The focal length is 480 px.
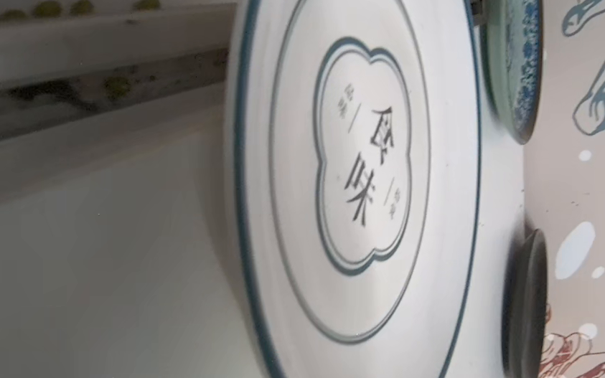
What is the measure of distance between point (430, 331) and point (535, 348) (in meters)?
0.329

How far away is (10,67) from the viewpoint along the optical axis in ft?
0.315

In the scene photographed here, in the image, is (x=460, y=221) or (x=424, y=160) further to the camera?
(x=460, y=221)

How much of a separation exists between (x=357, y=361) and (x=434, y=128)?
105 millimetres

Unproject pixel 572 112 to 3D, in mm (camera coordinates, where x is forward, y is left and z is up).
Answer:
(420, -249, 66)

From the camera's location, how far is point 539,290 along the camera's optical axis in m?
0.466

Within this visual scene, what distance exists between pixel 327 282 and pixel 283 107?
51mm

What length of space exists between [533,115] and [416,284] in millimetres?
241

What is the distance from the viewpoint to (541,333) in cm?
47.1

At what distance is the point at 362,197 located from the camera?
16.0 centimetres

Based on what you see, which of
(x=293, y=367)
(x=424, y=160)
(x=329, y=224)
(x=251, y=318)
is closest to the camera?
(x=251, y=318)

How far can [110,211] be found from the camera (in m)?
0.092

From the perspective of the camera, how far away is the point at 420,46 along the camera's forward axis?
0.197m

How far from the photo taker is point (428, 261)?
21.0 centimetres

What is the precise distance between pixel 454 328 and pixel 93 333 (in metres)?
0.165

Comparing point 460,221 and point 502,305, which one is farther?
point 502,305

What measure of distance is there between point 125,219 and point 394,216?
0.366ft

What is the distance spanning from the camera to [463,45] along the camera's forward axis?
21.3 cm

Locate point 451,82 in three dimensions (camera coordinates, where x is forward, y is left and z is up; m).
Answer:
(0.215, -0.068, 0.045)

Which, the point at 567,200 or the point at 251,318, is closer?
the point at 251,318

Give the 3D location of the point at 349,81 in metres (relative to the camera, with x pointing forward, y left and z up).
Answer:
(0.152, -0.015, 0.031)

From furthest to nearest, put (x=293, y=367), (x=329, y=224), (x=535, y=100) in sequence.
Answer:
(x=535, y=100), (x=329, y=224), (x=293, y=367)

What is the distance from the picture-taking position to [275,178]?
0.392 ft
